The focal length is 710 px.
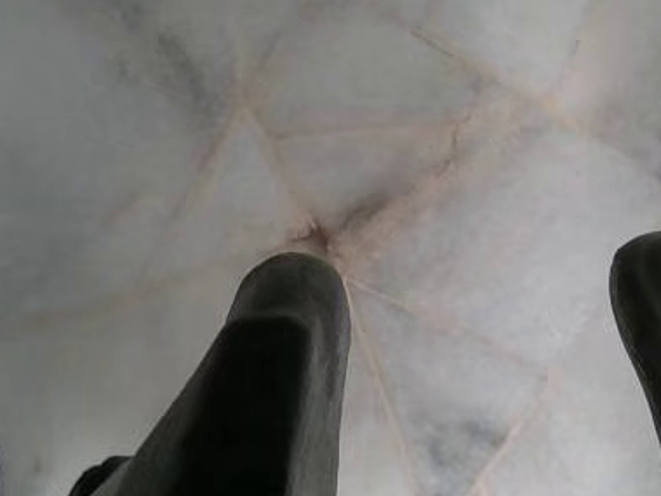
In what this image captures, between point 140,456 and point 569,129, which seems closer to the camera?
point 140,456

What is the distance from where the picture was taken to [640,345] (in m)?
0.091

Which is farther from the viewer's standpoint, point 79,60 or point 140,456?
point 79,60

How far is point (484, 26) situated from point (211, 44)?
27.0 centimetres

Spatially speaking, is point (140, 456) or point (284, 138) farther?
point (284, 138)

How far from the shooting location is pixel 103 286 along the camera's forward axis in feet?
2.165

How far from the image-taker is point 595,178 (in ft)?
2.235

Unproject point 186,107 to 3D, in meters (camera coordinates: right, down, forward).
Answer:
(-0.135, -0.134, 0.679)

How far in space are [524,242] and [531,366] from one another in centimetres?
12.3

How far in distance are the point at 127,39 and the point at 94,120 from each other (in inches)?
3.31

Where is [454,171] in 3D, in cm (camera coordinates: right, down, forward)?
(12.3, -7.6, 67.8)

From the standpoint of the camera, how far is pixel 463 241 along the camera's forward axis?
0.673 m

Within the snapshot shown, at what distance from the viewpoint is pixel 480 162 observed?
26.74 inches

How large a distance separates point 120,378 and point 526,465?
15.56 inches

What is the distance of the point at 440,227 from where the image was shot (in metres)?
0.673

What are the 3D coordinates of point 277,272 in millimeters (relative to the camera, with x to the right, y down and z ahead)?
(-7, 3, 97)

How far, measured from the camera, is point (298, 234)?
2.193 ft

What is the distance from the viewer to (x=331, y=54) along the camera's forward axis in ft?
2.249

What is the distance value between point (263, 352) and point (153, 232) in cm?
61.4

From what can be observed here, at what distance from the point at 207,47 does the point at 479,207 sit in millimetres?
304

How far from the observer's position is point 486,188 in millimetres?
677
